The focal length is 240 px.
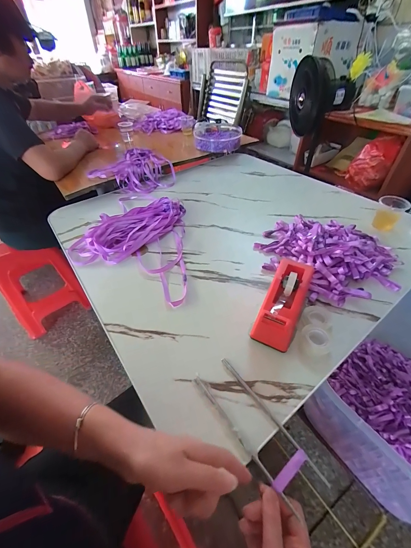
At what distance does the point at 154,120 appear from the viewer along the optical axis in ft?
4.120

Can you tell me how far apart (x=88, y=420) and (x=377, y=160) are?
167.4 cm

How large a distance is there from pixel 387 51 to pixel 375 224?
5.817ft

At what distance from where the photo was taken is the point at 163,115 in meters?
1.243

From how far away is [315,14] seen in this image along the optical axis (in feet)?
4.472

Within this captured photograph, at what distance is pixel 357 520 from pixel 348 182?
5.155ft

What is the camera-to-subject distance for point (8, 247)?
1.049 metres

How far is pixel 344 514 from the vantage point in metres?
0.767

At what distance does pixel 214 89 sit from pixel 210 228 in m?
2.427

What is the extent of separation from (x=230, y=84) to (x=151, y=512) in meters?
2.958

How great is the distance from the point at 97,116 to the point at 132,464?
153.1 centimetres

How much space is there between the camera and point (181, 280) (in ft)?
1.618

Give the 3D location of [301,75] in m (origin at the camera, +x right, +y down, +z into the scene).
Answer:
(0.480, -0.994, 1.173)

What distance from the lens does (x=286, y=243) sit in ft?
1.787

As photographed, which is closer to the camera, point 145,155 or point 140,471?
point 140,471

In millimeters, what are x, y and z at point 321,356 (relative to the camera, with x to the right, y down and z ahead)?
(181, 128, 370)

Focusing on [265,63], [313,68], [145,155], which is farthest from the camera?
[265,63]

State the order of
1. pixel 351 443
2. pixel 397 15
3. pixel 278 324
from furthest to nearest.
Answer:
pixel 397 15
pixel 351 443
pixel 278 324

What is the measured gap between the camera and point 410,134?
3.650 feet

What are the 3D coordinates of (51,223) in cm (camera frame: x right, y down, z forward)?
(-45.6, -15.2, 69.1)

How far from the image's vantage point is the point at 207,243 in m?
0.584

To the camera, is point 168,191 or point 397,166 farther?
point 397,166

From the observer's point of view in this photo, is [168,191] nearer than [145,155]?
Yes
